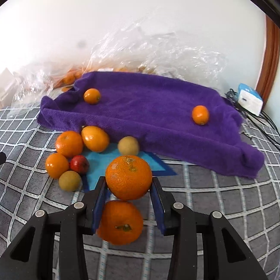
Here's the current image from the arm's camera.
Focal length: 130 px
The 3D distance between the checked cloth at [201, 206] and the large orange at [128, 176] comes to 9.5cm.
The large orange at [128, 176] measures 3.8cm across.
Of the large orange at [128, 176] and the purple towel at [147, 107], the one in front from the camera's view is the large orange.
